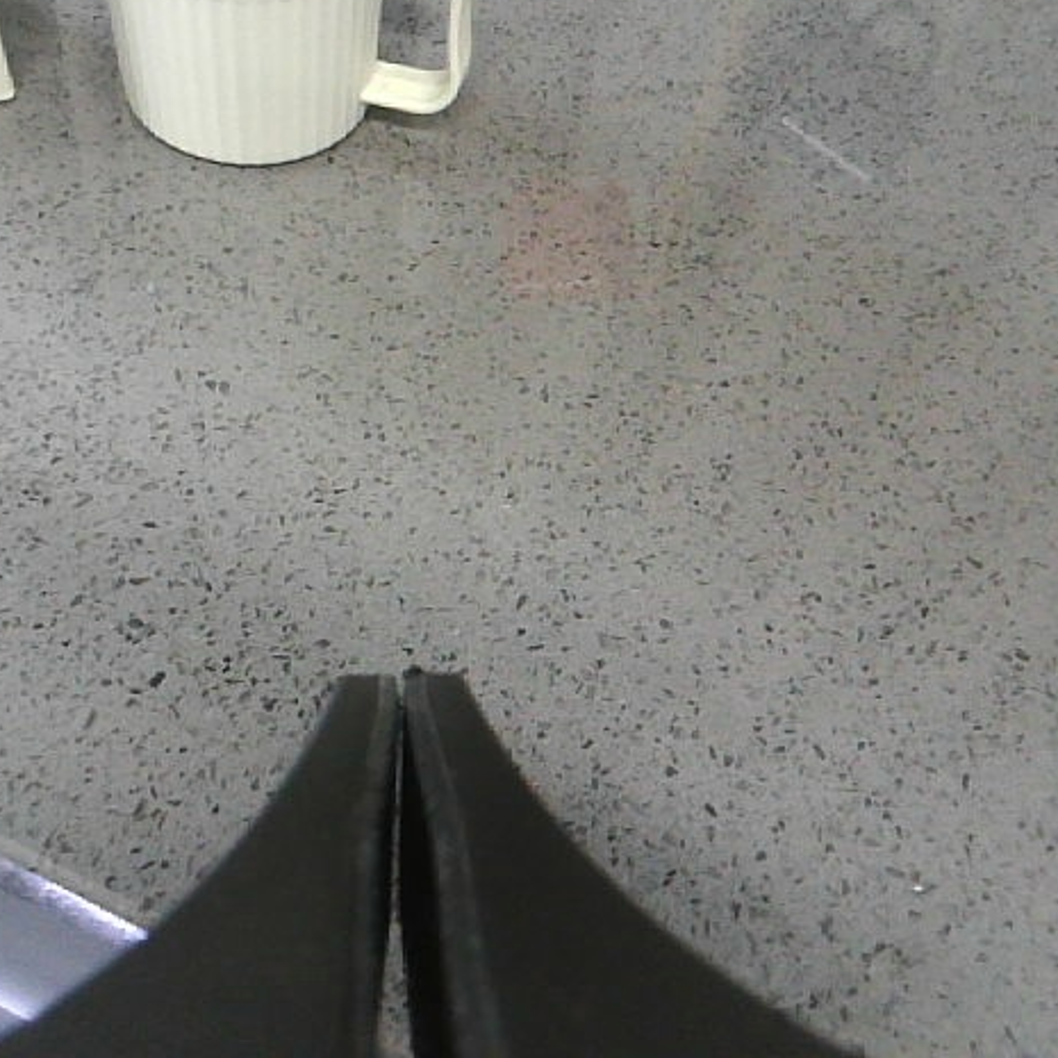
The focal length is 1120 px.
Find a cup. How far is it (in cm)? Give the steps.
Position in the image: (246, 44)
Opposite edges: (119, 65), (467, 65)
Apparent size = 467 − 119 = 348 px
Actual size ≈ 9.9 cm
Distance from the camera = focal length × actual size ÷ apparent size = 1120 × 9.9 ÷ 348 = 31.9 cm
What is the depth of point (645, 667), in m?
0.243
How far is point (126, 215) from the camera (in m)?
0.312
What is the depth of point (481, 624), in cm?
24.7
